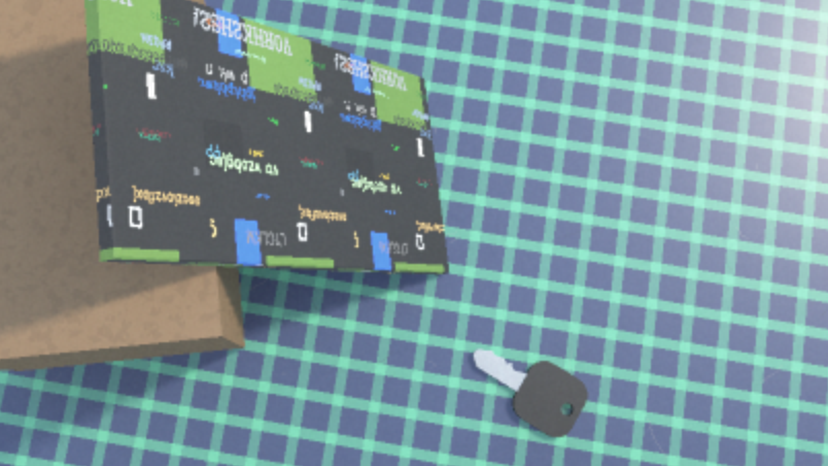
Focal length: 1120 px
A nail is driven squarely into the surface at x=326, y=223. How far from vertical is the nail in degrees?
Around 56°
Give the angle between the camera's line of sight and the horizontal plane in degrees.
Around 81°
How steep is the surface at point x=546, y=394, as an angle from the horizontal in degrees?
Around 0°
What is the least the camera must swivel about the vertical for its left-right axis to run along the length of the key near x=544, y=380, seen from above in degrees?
Around 31°
